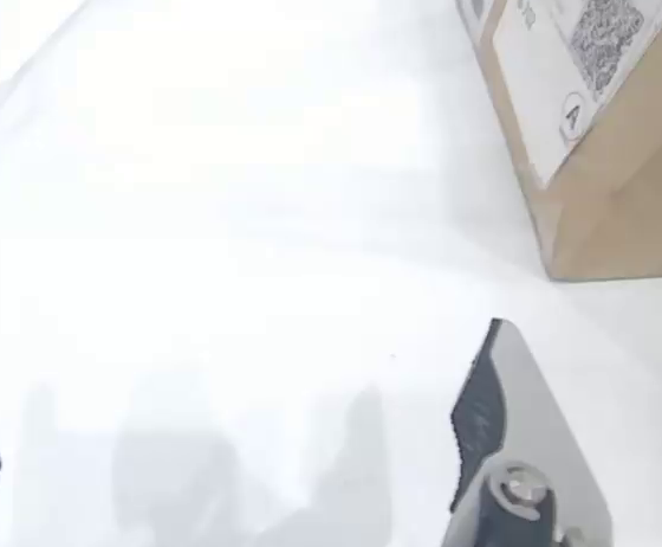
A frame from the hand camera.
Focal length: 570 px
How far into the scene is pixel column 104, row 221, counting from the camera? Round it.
9 inches
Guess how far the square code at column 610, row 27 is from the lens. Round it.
7 inches
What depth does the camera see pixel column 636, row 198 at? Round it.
7 inches
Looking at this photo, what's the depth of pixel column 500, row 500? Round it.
3 inches
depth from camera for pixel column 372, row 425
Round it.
8 inches
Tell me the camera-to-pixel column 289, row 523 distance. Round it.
7 inches
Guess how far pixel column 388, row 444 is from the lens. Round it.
8 inches
